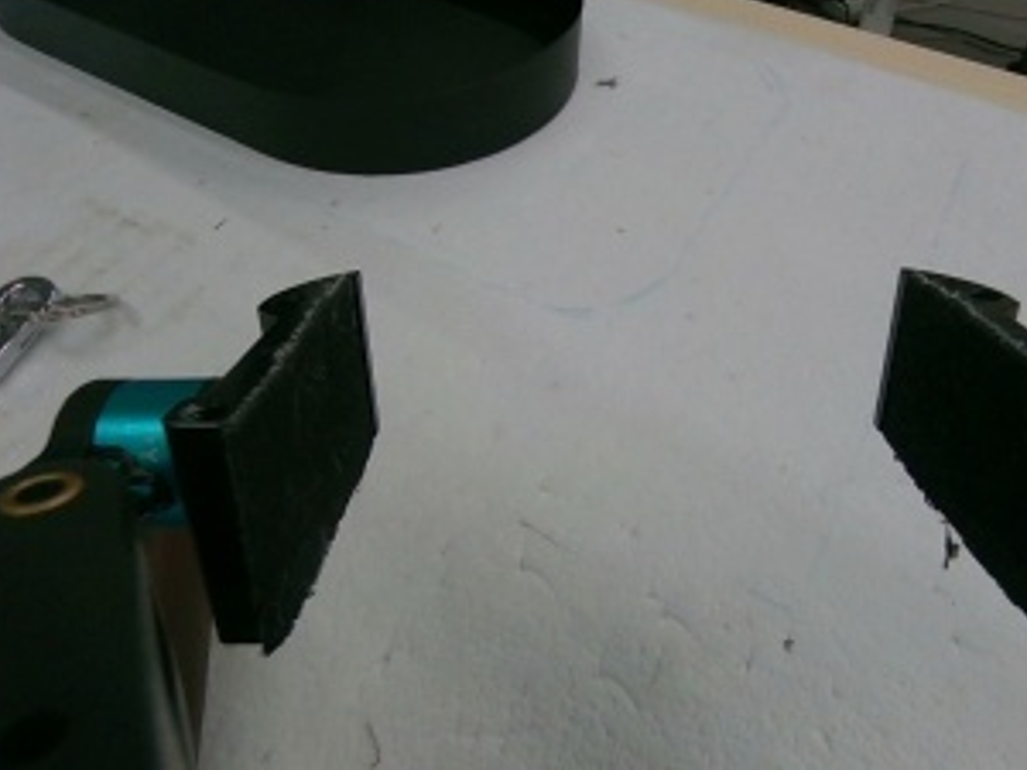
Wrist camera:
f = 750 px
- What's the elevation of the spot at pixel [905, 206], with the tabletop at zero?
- around 0.0 centimeters
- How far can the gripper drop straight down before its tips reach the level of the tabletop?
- around 7.0 centimeters
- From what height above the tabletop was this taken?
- around 16.0 centimeters
